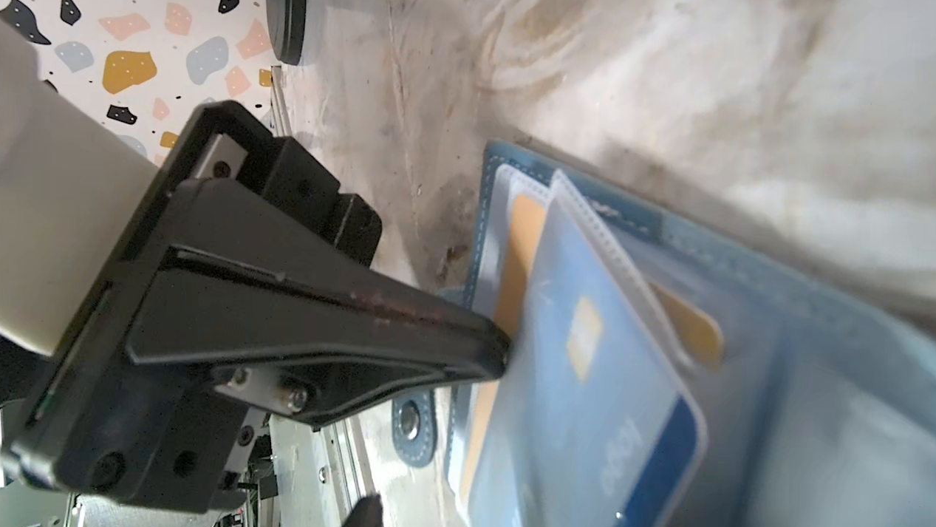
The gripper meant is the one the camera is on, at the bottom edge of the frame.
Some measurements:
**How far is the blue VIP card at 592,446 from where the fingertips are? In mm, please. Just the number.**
37

